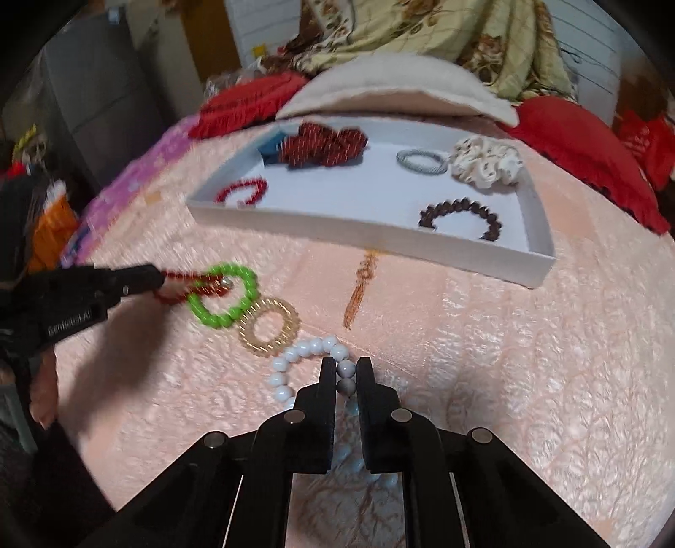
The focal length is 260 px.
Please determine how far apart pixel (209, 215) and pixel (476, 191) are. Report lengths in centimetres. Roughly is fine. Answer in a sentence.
The distance from pixel (209, 215) to pixel (476, 191) is 27 centimetres.
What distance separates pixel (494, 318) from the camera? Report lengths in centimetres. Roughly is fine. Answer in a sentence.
Pixel (494, 318) appears at a camera distance of 15 centimetres.
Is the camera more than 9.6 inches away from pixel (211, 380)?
no
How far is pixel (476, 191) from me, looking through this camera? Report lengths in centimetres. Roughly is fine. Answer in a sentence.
Pixel (476, 191) lies at roughly 22 centimetres from the camera.
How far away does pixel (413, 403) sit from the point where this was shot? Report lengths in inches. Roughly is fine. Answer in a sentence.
The depth of pixel (413, 403) is 5 inches.
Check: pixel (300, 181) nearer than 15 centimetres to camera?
no
